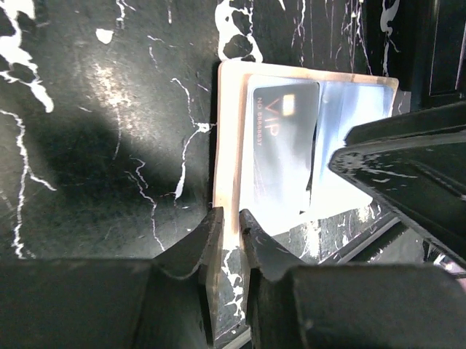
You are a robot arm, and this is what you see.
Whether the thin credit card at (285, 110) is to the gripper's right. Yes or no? Yes.
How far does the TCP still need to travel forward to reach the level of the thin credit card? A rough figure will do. ~49 millimeters.
